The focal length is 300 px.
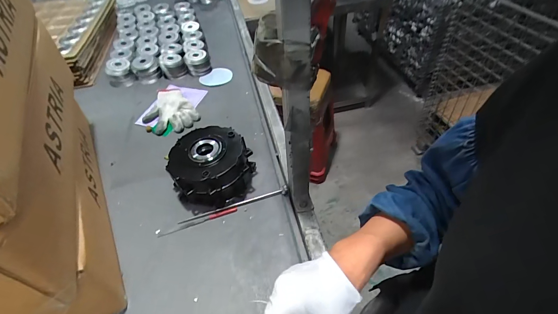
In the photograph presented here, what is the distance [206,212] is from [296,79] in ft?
1.218

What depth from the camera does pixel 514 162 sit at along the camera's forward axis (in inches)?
8.50

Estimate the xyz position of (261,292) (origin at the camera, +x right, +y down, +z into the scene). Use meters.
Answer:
(-0.032, 0.248, 0.544)

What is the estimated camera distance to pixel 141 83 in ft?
3.390

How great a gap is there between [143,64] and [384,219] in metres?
0.963

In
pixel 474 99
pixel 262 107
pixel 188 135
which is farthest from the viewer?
pixel 474 99

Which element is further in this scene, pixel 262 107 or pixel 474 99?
pixel 474 99

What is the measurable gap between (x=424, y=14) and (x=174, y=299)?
2.067 meters

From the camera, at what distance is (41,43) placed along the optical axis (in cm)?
61.7

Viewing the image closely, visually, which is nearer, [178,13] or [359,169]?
[178,13]

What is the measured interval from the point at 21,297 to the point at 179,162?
348 millimetres

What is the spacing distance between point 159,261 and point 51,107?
350mm

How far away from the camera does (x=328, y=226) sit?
4.826 feet

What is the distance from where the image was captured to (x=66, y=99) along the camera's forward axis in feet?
2.102

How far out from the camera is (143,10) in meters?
1.239

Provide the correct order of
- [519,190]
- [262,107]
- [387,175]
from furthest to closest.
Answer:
[387,175] > [262,107] > [519,190]

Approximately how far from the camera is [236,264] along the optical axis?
0.576 meters

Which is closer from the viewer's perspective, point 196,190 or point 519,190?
point 519,190

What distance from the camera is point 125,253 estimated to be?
1.984ft

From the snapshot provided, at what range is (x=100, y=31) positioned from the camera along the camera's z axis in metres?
1.237

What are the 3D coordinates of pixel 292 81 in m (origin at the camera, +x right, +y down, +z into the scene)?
(0.021, -0.114, 0.448)

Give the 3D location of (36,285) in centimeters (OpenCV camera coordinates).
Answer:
(-27.3, 14.5, 33.4)

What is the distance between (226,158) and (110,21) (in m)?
1.033
